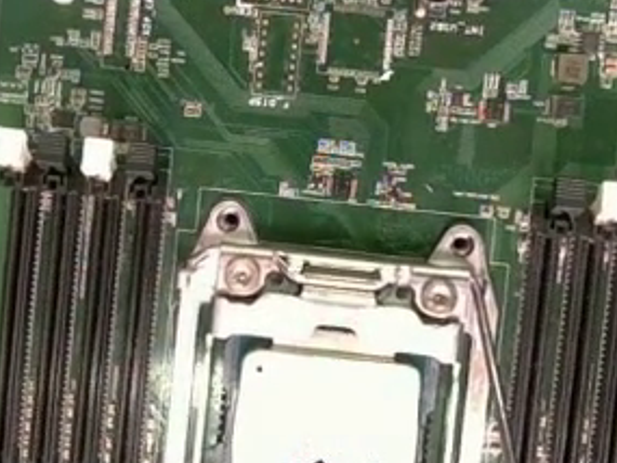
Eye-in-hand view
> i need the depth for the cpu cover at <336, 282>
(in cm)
20.2 centimetres
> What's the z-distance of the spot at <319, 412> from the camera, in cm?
20.3 centimetres
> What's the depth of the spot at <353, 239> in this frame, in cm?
20.7 centimetres
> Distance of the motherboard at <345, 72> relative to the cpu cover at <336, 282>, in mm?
50 millimetres
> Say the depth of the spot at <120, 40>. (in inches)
8.0 inches
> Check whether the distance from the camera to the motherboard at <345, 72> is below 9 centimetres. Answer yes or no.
no
